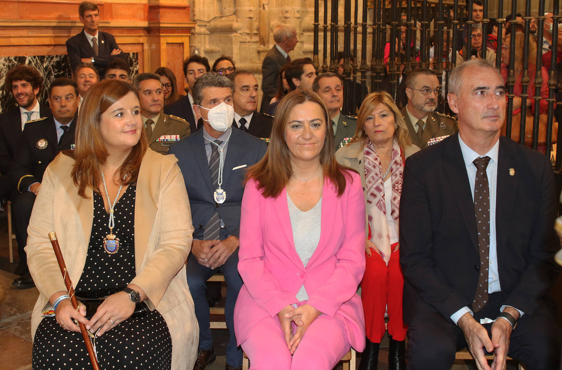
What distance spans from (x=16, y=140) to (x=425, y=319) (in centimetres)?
379

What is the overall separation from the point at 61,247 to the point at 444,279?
1.81m

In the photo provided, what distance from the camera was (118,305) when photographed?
247cm

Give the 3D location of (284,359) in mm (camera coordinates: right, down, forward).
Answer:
(15, 734, 2385)

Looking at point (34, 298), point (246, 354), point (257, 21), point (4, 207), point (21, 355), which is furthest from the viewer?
point (257, 21)

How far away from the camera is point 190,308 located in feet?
9.29

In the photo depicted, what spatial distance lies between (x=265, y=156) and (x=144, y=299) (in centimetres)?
97

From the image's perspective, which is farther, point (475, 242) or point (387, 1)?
point (387, 1)

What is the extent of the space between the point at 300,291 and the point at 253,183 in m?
0.59

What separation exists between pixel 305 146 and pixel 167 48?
236 inches

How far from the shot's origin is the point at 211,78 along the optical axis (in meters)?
3.83

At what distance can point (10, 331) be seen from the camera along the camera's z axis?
353 centimetres

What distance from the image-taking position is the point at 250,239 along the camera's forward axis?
282 cm

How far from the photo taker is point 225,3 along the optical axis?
27.9 feet

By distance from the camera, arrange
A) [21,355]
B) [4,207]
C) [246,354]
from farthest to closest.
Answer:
1. [4,207]
2. [21,355]
3. [246,354]

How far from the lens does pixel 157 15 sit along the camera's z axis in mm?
8172

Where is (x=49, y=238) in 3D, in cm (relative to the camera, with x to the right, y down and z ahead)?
(-105, 24, 258)

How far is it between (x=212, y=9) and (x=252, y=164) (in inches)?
222

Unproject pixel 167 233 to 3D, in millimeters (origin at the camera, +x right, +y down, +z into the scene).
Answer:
(-563, 239, 2822)

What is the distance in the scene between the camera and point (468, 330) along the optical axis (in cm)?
244

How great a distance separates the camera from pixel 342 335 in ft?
8.36

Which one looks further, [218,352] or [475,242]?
[218,352]

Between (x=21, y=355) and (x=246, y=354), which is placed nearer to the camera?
(x=246, y=354)
